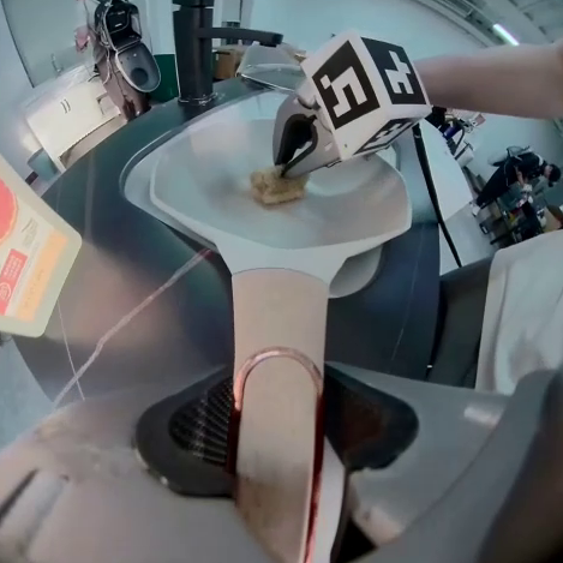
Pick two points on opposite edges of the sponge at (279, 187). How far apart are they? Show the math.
Real span ≈ 5.1 cm
Edge pixels: (277, 167), (282, 203)
Span in pixels = √((282 - 277)² + (203 - 167)²) = 36 px
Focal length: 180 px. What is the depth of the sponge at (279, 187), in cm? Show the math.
Depth = focal length · real span / span in pixels = 180 · 5.1 / 36 = 25.5 cm
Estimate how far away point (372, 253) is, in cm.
16.4
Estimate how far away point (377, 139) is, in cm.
11.5
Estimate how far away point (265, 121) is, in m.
0.240
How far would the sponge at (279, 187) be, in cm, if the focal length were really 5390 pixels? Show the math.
Depth = focal length · real span / span in pixels = 5390 · 5.1 / 36 = 763.6 cm
